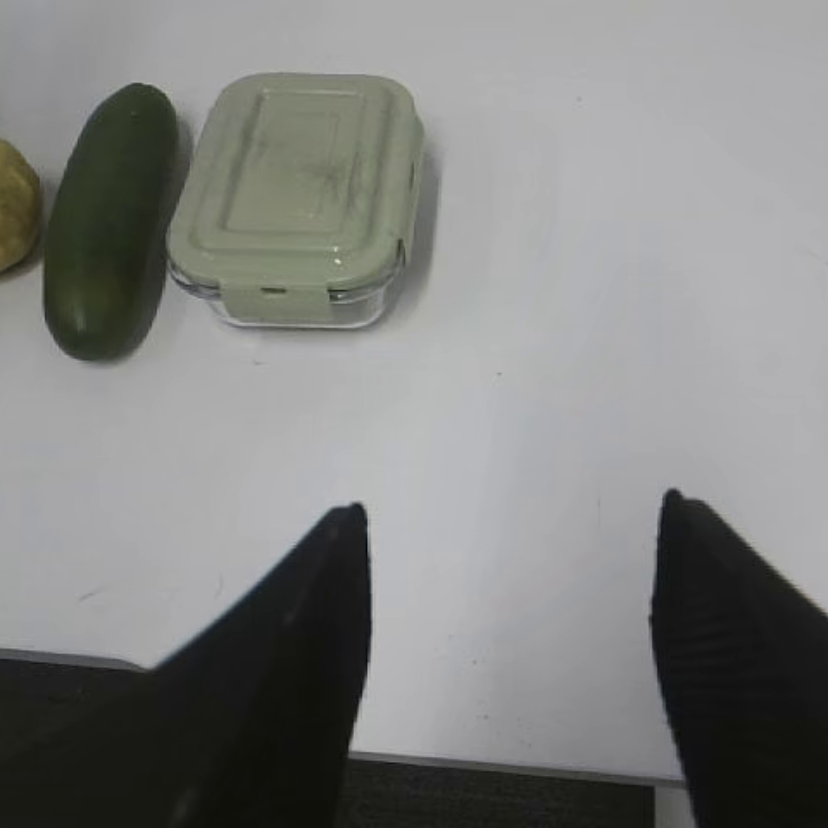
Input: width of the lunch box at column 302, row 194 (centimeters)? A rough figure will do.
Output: 11
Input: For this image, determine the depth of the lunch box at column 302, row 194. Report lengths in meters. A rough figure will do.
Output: 0.38
